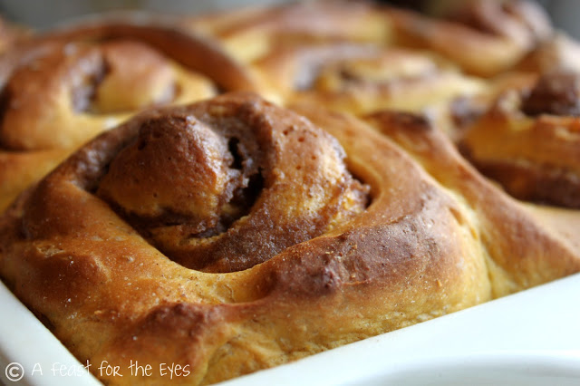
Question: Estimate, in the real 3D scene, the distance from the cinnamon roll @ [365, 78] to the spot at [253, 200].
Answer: 116 mm.

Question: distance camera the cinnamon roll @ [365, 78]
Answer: 343 mm.

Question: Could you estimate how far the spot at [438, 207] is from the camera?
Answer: 245 mm.

